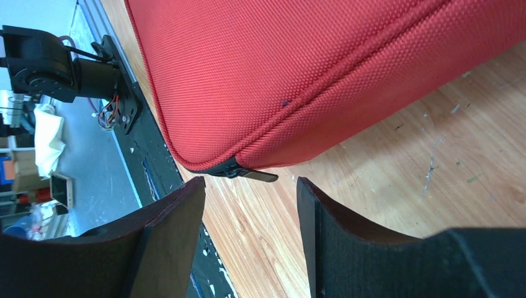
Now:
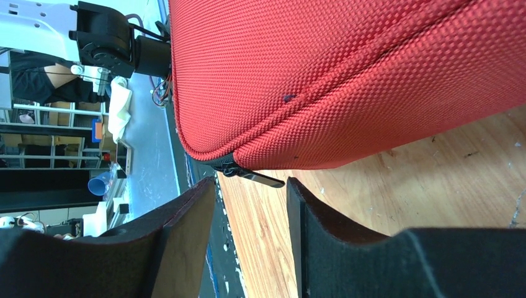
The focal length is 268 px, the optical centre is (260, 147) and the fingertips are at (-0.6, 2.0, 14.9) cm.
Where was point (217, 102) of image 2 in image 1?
[211, 110]
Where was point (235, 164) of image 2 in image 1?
[238, 166]
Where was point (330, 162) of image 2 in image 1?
[310, 154]
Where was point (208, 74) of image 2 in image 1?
[197, 87]
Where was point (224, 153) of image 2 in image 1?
[226, 158]
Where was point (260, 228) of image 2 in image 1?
[239, 224]
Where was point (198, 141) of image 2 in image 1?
[193, 151]
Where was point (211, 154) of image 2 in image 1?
[212, 162]
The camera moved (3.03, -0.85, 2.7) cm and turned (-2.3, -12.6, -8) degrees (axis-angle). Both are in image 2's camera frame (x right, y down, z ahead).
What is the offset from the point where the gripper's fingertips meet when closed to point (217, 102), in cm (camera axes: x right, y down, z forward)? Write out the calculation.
Match in image 1: (211, 110)
Lens distortion: small
Corrected for the turn = (211, 110) rotated by (2.3, 12.6, 8) degrees = (276, 97)
Shift in x = 276 - 217 = 59 px
Pixels from centre = 276 - 260 = 16 px
Depth = (focal length * move right - pixels from centre * move ahead) / shift = (268 * 3.03 - 16 * 2.7) / 59 = (812.04 - 43.2) / 59 = 768.84 / 59 = 13.0 cm
Right of the camera = (x - centre x) * depth / focal length = (217 - 260) * 13.0 / 268 = -2.1 cm
Down from the camera = (y - centre y) * depth / focal length = (102 - 147) * 13.0 / 268 = -2.2 cm
Offset = (right, down, depth) - fingertips = (-2.1, -2.2, 13.0) - (-0.6, 2.0, 14.9) = (-1.5, -4.2, -1.9) cm
Would closing now pinch that exact spot? no
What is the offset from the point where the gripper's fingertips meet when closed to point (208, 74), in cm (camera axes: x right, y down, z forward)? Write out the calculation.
Match in image 1: (197, 87)
Lens distortion: small
Corrected for the turn = (197, 87) rotated by (2.3, 12.6, 8) degrees = (266, 73)
Shift in x = 266 - 208 = 58 px
Pixels from centre = 266 - 260 = 6 px
Depth = (focal length * move right - pixels from centre * move ahead) / shift = (268 * 3.03 - 6 * 2.7) / 58 = (812.04 - 16.2) / 58 = 795.84 / 58 = 13.7 cm
Right of the camera = (x - centre x) * depth / focal length = (208 - 260) * 13.7 / 268 = -2.7 cm
Down from the camera = (y - centre y) * depth / focal length = (74 - 147) * 13.7 / 268 = -3.7 cm
Offset = (right, down, depth) - fingertips = (-2.7, -3.7, 13.7) - (-0.6, 2.0, 14.9) = (-2.1, -5.7, -1.2) cm
Would closing now pinch that exact spot? no
